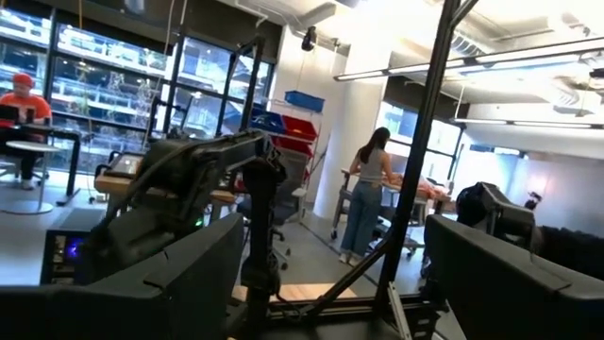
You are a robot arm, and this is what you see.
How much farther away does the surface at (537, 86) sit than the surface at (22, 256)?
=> 2.46 m
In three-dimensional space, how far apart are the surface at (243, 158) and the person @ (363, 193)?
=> 3.03 m
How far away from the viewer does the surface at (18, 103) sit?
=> 3.17 m
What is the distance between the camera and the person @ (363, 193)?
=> 3.37 m
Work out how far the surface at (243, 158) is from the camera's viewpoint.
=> 0.43 m
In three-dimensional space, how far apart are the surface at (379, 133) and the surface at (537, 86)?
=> 3.02 m
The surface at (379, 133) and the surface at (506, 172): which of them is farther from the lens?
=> The surface at (506, 172)
